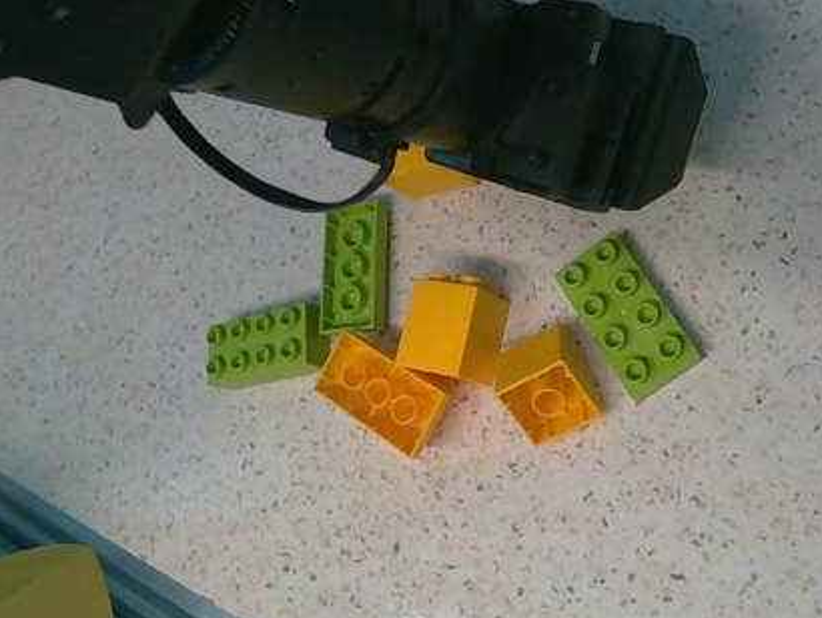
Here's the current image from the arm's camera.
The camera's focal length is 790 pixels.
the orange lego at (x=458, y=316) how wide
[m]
0.042
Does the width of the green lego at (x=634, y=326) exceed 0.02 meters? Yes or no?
Yes
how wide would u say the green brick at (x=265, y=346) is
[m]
0.034
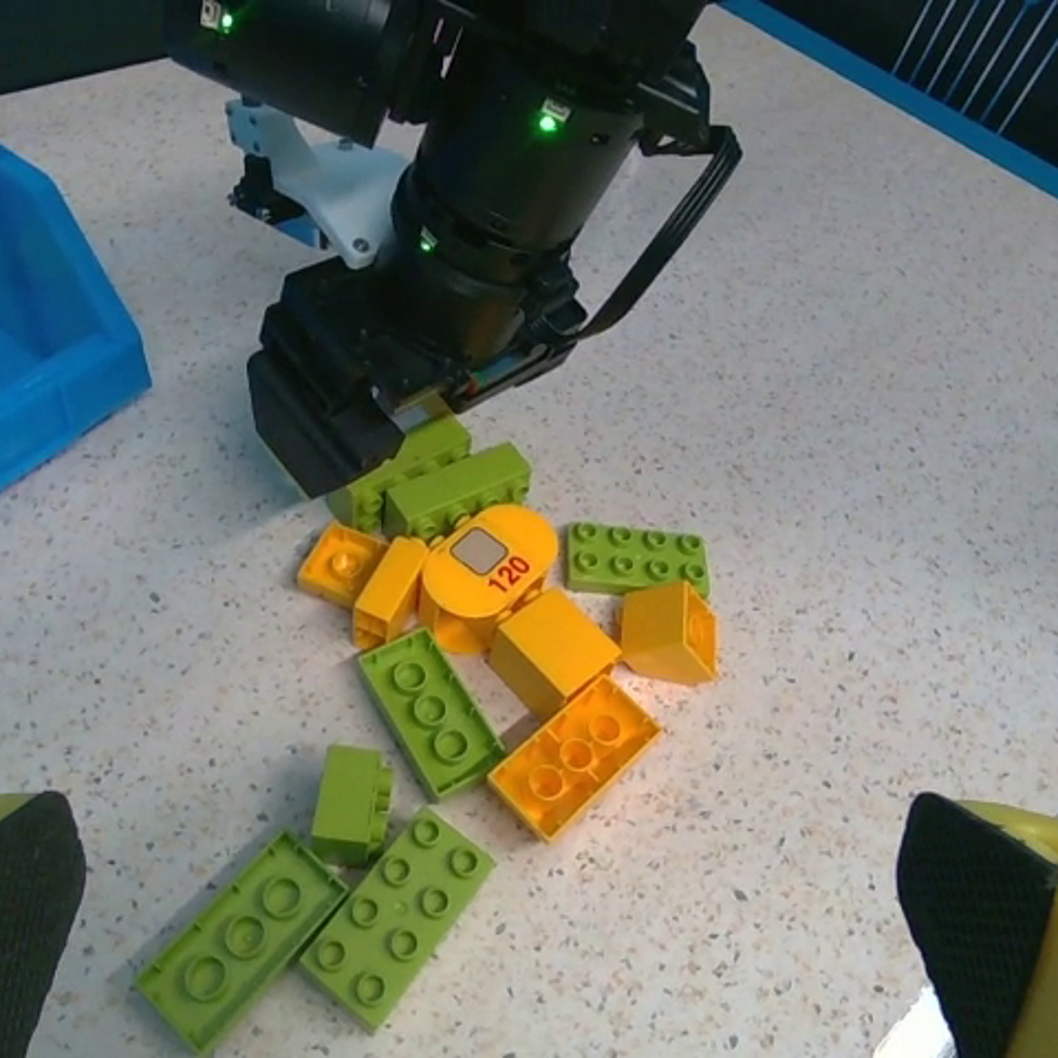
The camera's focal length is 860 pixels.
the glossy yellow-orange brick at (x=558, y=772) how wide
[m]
0.032
